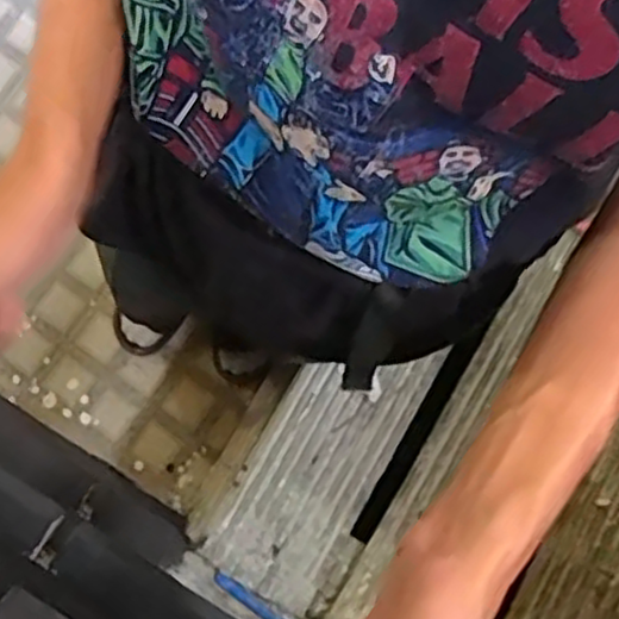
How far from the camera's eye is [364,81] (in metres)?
0.276

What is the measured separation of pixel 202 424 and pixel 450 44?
4.031 ft

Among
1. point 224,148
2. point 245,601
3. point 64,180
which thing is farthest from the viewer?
point 245,601

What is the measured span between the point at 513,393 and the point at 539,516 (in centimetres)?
6.1

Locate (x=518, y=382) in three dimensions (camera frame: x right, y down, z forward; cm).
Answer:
(10.2, 3.5, 42.4)

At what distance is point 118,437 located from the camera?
141.1cm

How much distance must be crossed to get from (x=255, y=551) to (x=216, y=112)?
2.101 ft

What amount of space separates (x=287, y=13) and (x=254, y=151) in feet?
0.395

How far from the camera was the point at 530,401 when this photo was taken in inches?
16.14

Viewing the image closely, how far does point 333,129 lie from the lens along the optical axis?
0.301 metres

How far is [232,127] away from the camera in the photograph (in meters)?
0.386

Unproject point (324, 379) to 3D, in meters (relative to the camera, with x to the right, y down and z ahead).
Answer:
(0.014, 0.079, 0.954)

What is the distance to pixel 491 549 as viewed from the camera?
0.386m

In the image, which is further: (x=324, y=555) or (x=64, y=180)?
(x=324, y=555)

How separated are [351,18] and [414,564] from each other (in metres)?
0.263

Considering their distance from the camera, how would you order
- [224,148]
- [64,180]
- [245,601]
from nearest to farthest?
[64,180], [224,148], [245,601]

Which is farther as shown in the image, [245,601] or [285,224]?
[245,601]

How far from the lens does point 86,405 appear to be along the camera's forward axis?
1.400 metres

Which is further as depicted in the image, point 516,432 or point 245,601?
point 245,601

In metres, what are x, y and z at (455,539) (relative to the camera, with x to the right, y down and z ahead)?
(0.065, 0.106, 0.395)

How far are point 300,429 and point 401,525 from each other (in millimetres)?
152

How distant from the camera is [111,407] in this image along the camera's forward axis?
140.9 cm

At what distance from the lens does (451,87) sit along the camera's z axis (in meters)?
0.270
